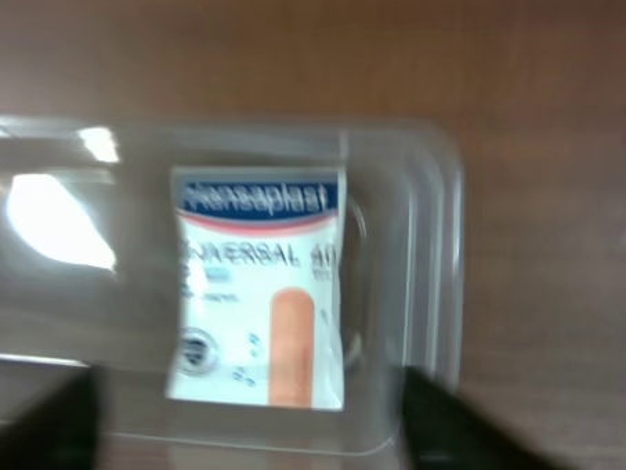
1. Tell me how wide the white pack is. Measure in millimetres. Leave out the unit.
71
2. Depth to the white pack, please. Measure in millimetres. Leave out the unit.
201
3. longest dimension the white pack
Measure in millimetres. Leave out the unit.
107
